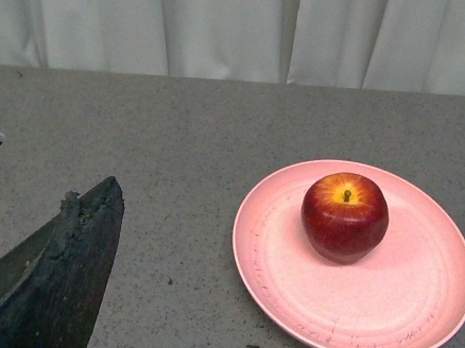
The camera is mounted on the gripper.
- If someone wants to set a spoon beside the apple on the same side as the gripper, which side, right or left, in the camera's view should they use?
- left
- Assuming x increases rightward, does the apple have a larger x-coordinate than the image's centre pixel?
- yes
